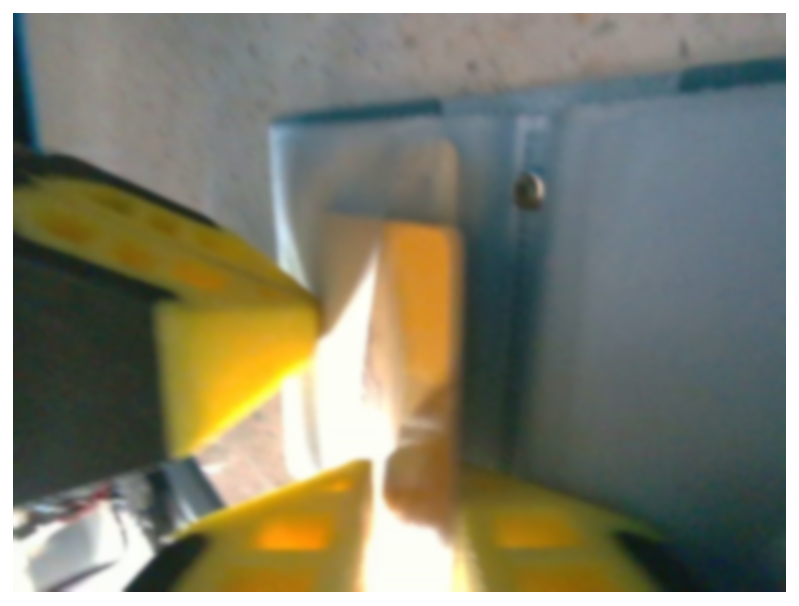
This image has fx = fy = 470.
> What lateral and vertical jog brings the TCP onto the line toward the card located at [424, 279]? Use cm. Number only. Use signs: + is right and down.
0.3, -4.1
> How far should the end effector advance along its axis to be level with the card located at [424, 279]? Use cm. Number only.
0.7
